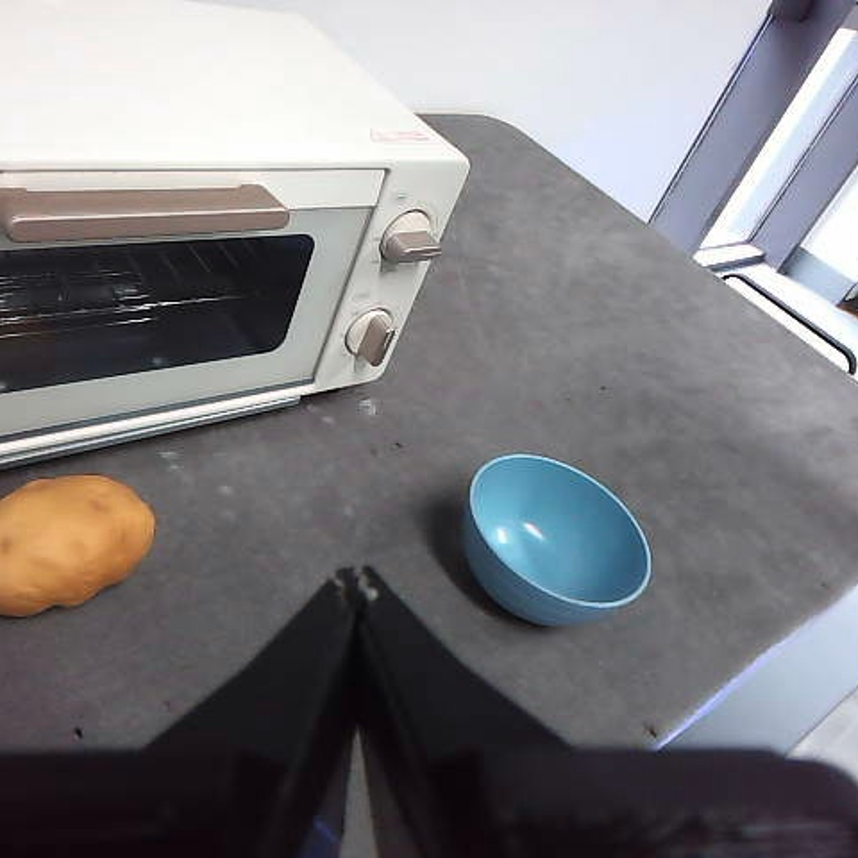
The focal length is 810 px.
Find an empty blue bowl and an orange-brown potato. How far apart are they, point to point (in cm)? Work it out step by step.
Empty blue bowl: pixel (556, 538), depth ≈ 55.0 cm
Orange-brown potato: pixel (58, 542), depth ≈ 39.0 cm
Gap in the image plane ≈ 27.9 cm
Depth gap = 55.0 - 39.0 = 16.0 cm
Total distance = √(gap in the image plane² + depth gap²) = √(27.9² + 16.0²) = 32.2 cm
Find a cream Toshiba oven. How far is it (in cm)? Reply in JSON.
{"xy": [93, 269], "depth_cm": 40.2}
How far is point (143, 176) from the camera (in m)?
0.375
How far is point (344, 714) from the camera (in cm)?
10.7
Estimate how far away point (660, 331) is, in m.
0.872
